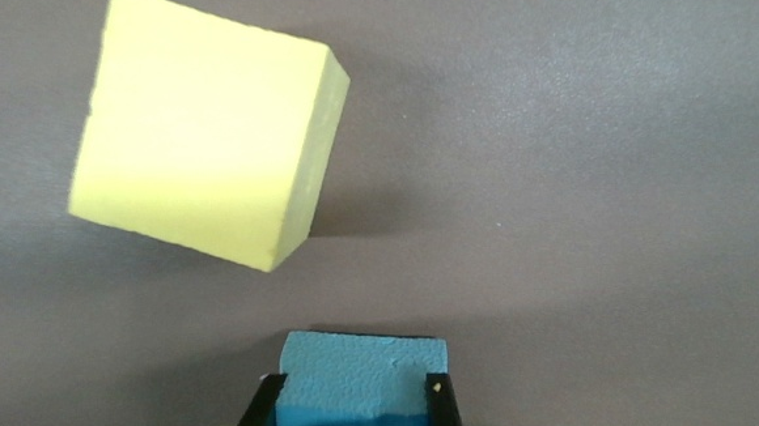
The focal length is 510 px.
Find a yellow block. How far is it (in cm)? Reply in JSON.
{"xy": [211, 126], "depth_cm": 13.7}
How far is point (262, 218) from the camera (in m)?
0.139
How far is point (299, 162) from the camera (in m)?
0.139
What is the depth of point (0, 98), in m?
0.190
